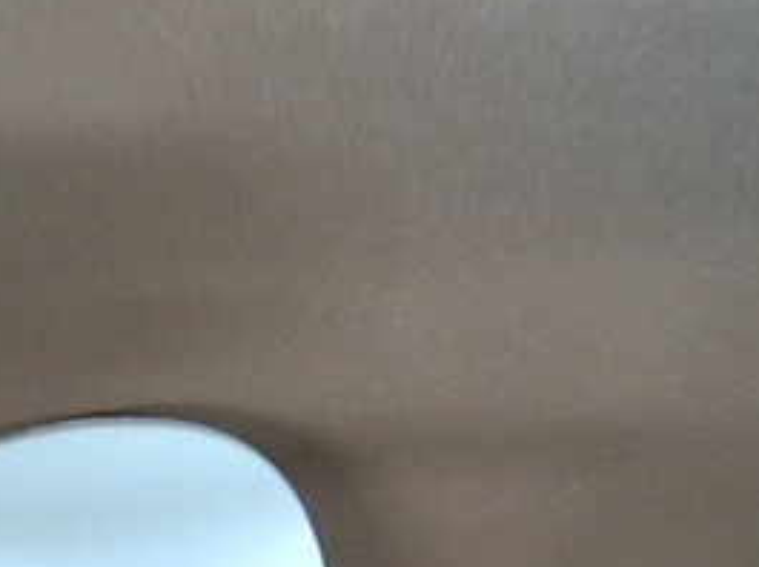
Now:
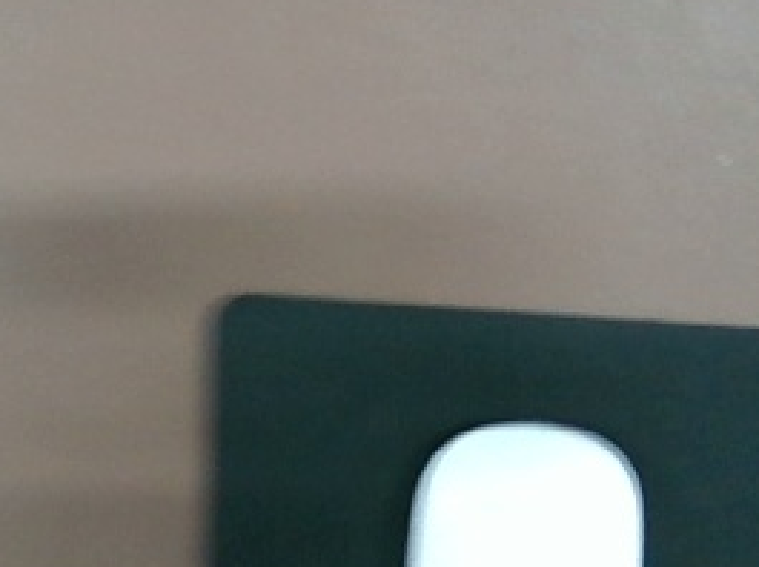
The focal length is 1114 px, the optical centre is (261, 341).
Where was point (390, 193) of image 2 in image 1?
out of view
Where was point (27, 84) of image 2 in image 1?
out of view
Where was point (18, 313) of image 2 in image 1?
out of view
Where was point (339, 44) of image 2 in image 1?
out of view
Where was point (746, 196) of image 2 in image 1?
out of view
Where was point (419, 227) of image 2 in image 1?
out of view
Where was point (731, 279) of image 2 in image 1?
out of view
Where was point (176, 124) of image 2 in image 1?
out of view
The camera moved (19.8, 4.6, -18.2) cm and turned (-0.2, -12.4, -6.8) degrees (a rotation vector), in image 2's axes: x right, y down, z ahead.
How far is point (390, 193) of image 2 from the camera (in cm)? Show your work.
Same point in image 1: out of view, so can't triangulate
Depth by eye ≈ 28.8 cm
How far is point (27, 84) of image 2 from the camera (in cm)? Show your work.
Same point in image 1: out of view, so can't triangulate
Depth by eye ≈ 29.8 cm
